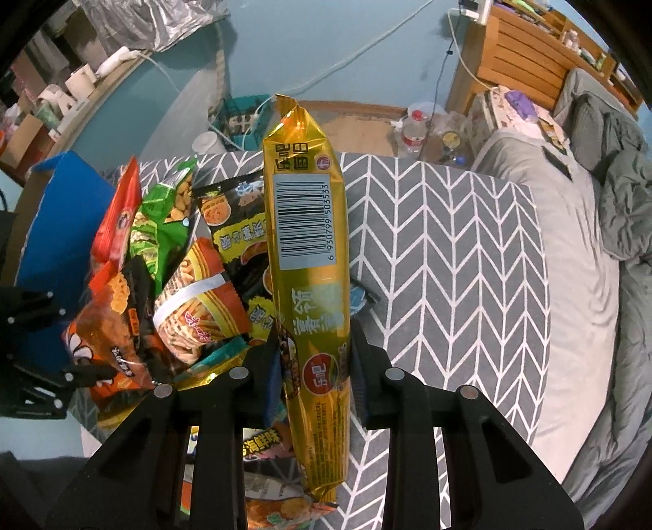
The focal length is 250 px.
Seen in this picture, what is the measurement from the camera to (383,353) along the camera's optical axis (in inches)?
3.52

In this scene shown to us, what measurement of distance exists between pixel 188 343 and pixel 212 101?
1.345 metres

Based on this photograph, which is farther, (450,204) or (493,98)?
(493,98)

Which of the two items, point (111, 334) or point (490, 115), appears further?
point (490, 115)

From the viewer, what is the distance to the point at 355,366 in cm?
8.8

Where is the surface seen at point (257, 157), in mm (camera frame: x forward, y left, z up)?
(254, 64, 117)

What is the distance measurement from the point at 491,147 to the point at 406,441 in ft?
2.961

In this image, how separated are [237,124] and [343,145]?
0.569 meters

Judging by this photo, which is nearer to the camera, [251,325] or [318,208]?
[318,208]

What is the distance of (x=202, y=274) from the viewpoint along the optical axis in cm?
16.7

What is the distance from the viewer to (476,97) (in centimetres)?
70.1

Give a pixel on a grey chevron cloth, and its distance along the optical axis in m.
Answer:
(448, 265), 0.196 m

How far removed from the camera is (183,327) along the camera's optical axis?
0.150m

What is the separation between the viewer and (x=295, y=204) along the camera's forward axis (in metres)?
0.083

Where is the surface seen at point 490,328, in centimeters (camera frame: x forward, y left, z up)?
(17.4, -15.2, -5.6)

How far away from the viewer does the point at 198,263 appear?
17.0 centimetres

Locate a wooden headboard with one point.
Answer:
[522, 61]

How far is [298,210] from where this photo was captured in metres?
0.083

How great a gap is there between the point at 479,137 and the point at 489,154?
0.158 metres

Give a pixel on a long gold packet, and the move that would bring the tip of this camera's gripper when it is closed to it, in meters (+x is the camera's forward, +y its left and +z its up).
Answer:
(306, 228), offset (-0.045, 0.004, 0.048)
